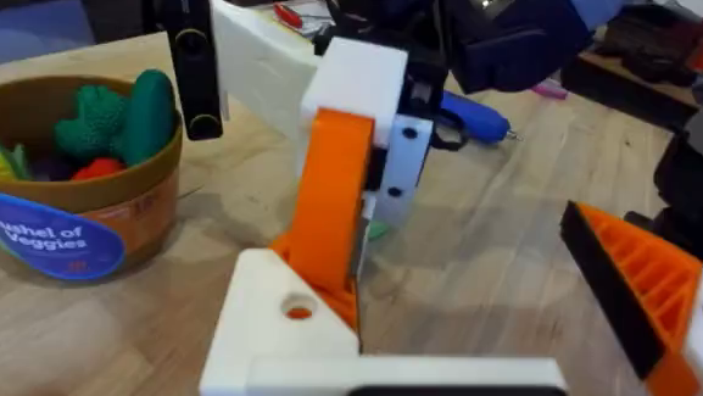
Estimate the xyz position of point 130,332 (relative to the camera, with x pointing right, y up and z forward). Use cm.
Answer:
(-14.5, -8.8, 29.4)

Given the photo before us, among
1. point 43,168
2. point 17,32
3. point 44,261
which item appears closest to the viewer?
point 44,261

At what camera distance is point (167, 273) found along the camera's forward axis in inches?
13.25

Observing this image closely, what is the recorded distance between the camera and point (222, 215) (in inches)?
15.67

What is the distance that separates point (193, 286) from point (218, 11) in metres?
0.193

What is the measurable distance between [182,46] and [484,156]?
425mm

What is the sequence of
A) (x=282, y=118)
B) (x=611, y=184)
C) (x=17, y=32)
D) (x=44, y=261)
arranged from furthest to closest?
(x=17, y=32) → (x=611, y=184) → (x=44, y=261) → (x=282, y=118)

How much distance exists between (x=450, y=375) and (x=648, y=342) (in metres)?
0.072

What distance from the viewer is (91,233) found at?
280 mm

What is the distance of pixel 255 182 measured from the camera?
0.446 m

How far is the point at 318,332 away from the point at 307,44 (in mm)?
183

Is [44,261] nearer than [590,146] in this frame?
Yes

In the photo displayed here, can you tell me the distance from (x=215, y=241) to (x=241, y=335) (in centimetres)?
29.1

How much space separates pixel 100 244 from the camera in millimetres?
290

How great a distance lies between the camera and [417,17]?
28.3cm

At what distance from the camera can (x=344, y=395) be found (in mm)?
80

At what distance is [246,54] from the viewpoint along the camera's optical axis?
10.14 inches

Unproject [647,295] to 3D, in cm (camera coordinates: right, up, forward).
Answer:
(8.2, -2.7, 12.2)

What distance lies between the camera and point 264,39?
0.242 metres

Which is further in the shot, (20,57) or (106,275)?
(20,57)

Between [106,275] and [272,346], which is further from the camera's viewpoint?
[106,275]

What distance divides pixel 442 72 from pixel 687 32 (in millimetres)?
1883

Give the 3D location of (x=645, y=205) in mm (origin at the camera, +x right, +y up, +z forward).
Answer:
(386, -10, 578)
